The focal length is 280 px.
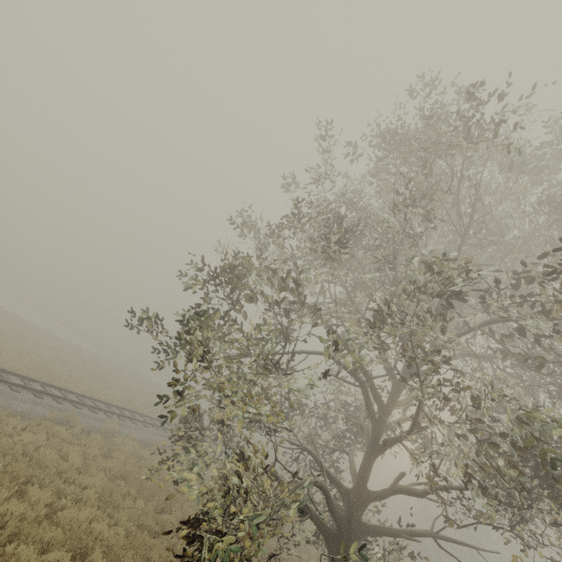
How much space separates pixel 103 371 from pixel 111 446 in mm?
20464

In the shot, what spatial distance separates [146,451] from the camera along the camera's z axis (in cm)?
1502

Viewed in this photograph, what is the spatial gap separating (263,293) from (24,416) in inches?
474

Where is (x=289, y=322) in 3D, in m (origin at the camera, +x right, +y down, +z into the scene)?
(0.22, 1.08, 7.29)

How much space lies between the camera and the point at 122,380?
33.4 m

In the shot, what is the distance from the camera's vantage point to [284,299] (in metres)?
7.34

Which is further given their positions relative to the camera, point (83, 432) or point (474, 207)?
point (83, 432)

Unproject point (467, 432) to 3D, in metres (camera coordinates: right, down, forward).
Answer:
(3.52, 2.86, 5.30)

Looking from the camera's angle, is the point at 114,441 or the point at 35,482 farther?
the point at 114,441

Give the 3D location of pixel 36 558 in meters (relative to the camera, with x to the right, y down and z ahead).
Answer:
(-5.30, 6.00, 6.09)

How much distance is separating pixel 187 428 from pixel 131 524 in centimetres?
298

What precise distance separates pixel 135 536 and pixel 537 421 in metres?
10.7

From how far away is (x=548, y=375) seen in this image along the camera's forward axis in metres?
6.34

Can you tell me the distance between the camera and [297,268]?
711 cm

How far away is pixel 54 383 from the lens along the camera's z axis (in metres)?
17.2

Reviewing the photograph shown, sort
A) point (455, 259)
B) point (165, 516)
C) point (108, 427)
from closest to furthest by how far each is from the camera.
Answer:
point (455, 259)
point (165, 516)
point (108, 427)

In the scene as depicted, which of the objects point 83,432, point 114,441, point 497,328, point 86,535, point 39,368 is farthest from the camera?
point 39,368

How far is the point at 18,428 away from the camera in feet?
34.6

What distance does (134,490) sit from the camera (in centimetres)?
1091

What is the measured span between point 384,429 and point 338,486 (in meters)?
2.26

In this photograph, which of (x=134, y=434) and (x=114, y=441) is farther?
(x=134, y=434)

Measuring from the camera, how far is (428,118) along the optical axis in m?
7.37
